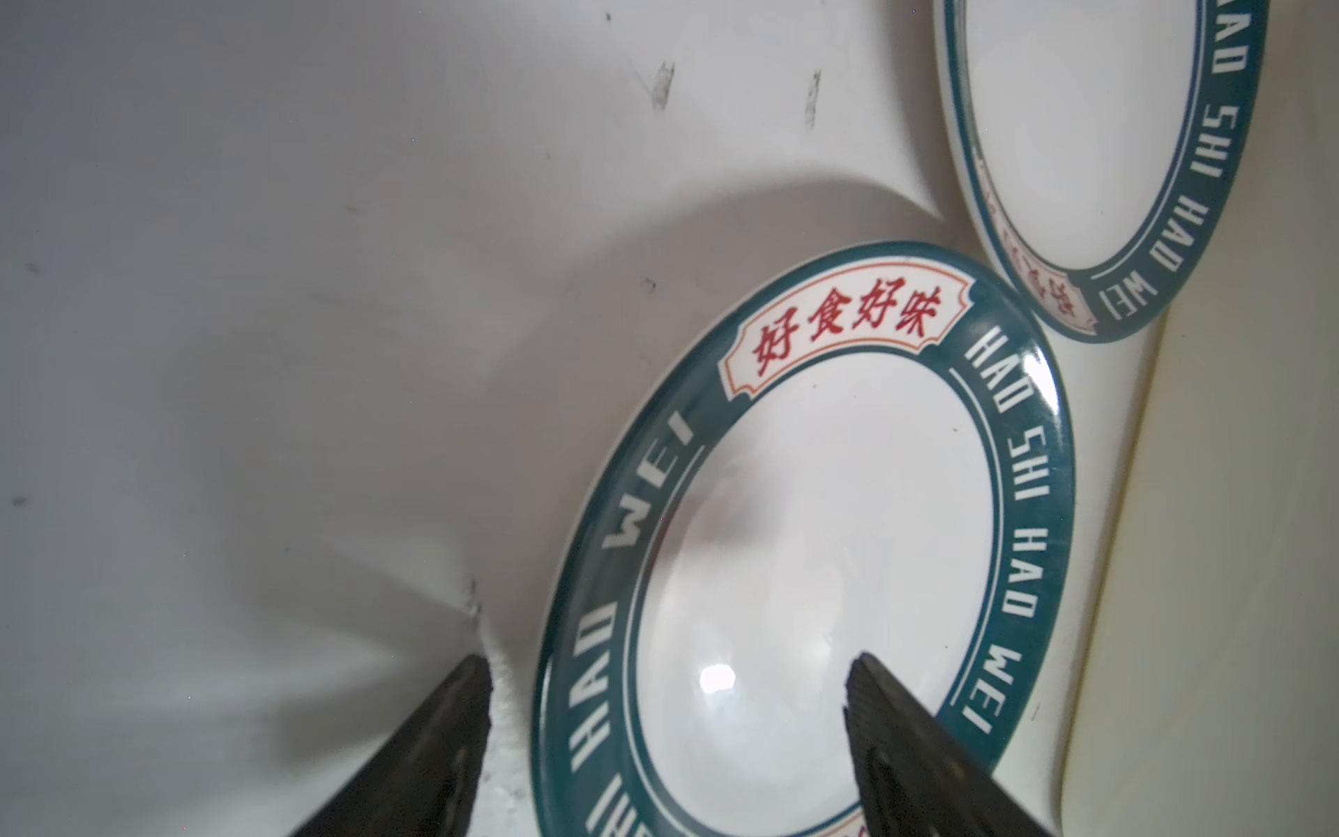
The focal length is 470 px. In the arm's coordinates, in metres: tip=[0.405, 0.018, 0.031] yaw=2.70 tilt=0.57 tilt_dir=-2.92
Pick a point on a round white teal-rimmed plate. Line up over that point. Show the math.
Round white teal-rimmed plate: pixel (830, 507)
Where the gripper would land: (638, 647)
Gap right in the image ≈ 0.060 m
Gap up in the image ≈ 0.020 m
Image right, in the arm's axes = (cos(yaw), sin(yaw)) = (cos(2.70), sin(2.70)) = (-0.904, 0.427)
Image up, in the arm's axes = (-sin(yaw), cos(yaw)) = (-0.427, -0.904)
Move = gap right × image right + gap up × image up = 0.060 × (-0.904, 0.427) + 0.020 × (-0.427, -0.904) = (-0.063, 0.008) m
Goal = tip + move = (0.405, 0.018) + (-0.063, 0.008) = (0.342, 0.026) m
Distance to move = √((-0.063)² + 0.008²) = 0.064 m
Lined up already (within 0.02 m)? 0.064 ≥ 0.02, so no
